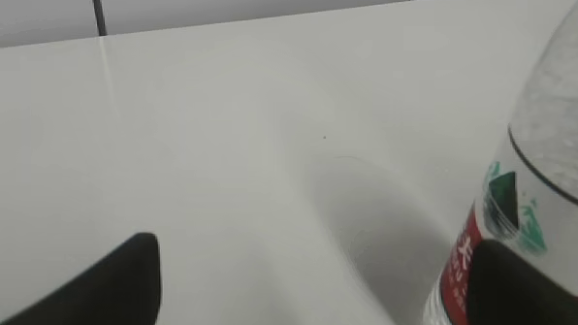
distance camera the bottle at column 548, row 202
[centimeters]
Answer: 14.5cm
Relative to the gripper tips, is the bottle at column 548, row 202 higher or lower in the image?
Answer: higher
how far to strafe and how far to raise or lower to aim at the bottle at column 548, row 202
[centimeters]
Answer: 6.9cm right, then 0.1cm up
